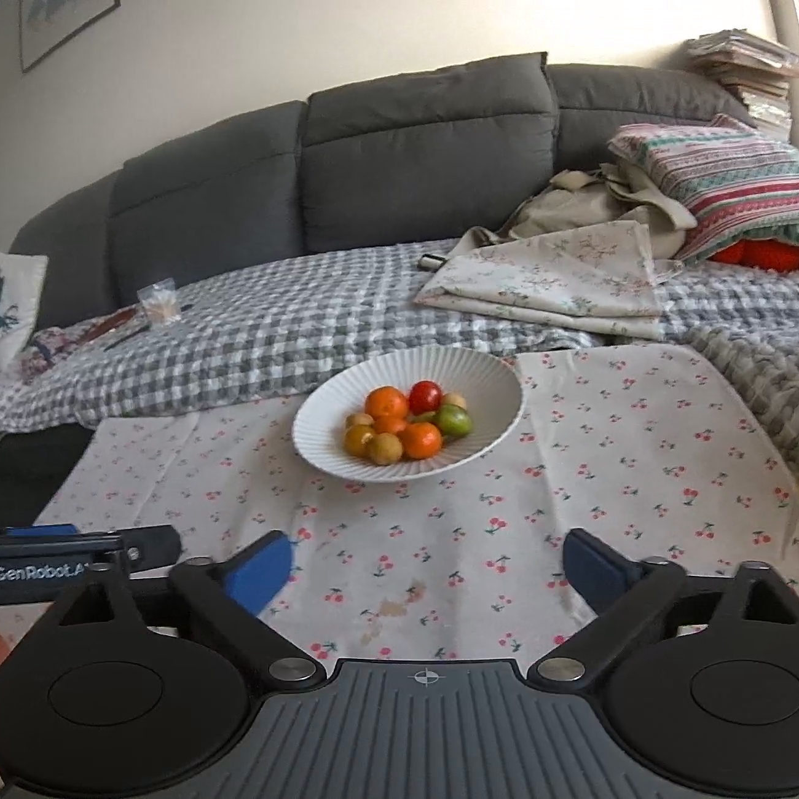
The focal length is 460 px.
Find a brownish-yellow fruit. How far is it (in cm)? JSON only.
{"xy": [384, 447], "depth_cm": 37.5}
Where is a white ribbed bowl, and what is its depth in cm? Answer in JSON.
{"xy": [490, 386], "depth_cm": 44.1}
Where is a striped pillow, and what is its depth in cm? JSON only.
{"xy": [746, 184], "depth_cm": 49.3}
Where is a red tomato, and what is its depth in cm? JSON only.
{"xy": [425, 395], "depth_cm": 43.8}
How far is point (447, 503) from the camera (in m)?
0.364
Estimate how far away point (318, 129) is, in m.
0.914
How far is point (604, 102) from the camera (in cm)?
80.5
